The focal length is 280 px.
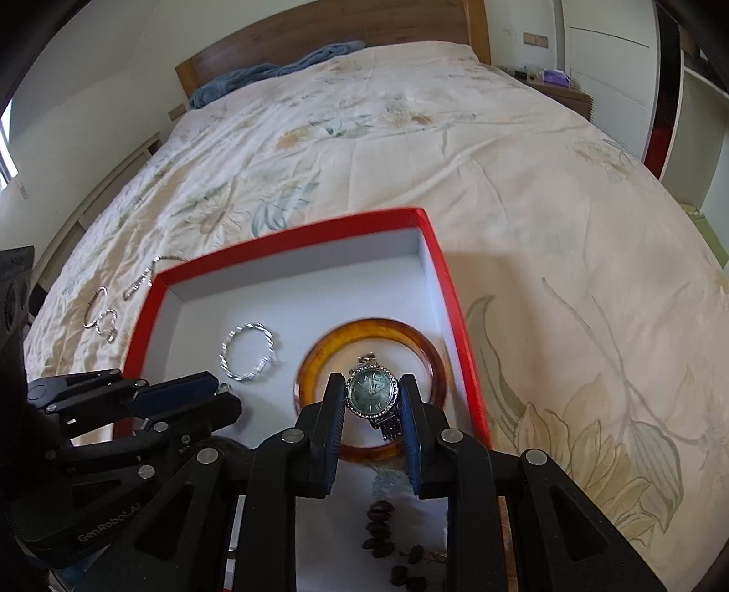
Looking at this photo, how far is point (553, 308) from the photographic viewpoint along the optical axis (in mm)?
135

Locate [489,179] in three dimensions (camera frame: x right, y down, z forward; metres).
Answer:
(0.098, -0.109, 0.201)

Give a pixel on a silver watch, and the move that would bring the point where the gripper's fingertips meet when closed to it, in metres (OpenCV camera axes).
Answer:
(373, 395), offset (0.000, -0.001, -0.016)

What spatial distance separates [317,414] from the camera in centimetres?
9.1

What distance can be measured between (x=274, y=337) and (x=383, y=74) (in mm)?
947

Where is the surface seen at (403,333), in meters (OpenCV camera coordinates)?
(0.016, 0.012, 0.147)

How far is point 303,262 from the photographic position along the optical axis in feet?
0.596

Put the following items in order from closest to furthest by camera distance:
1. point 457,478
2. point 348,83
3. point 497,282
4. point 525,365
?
1. point 457,478
2. point 525,365
3. point 497,282
4. point 348,83

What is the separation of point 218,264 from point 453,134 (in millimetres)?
281

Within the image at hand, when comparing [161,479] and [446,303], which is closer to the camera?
[161,479]

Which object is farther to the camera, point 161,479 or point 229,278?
point 229,278

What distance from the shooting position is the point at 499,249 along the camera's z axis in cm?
16.5

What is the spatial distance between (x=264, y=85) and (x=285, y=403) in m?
1.367

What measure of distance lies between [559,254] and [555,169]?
11.4 centimetres

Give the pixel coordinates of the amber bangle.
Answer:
(319,351)

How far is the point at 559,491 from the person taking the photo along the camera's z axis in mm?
49

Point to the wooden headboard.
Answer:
(319, 33)

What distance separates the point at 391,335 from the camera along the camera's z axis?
151mm

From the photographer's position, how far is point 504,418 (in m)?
0.118

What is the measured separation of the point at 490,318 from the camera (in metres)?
0.146
